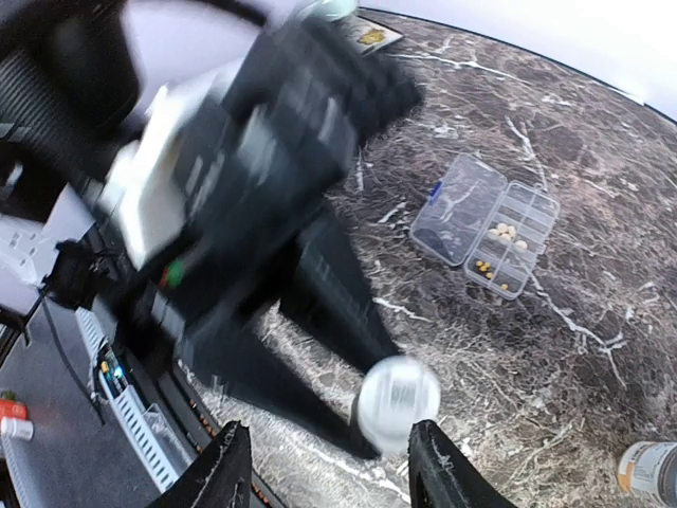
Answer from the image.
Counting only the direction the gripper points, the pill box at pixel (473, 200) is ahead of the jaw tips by 12.6in.
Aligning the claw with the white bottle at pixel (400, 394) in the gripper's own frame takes 0.9in right and 0.1in up.
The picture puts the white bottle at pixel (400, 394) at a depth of 4.2in.
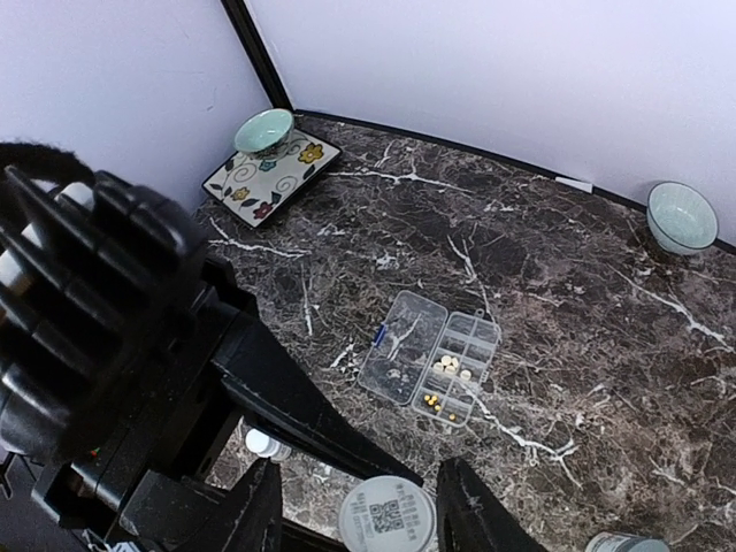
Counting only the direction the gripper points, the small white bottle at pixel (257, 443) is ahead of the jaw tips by 8.3in.
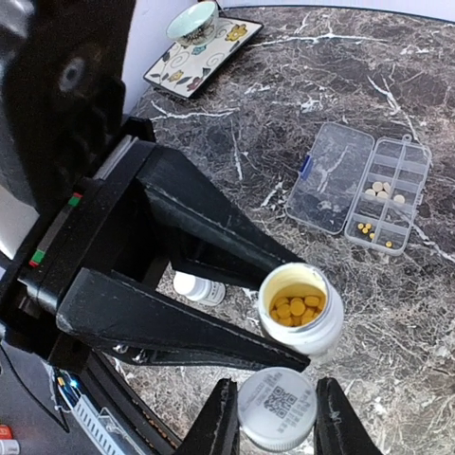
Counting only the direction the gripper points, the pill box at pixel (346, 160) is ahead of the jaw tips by 12.3in.
